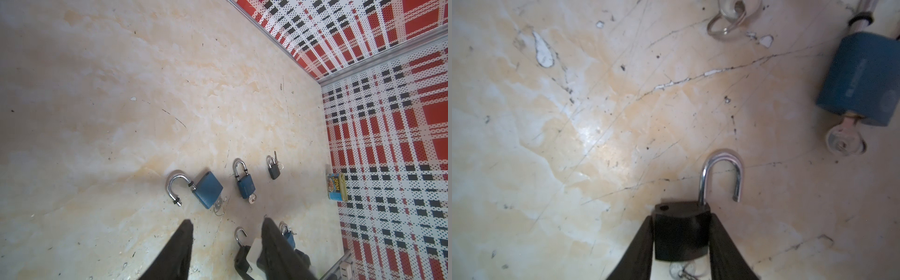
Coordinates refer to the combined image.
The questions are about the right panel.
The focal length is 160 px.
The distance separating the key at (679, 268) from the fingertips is 0.03 metres.
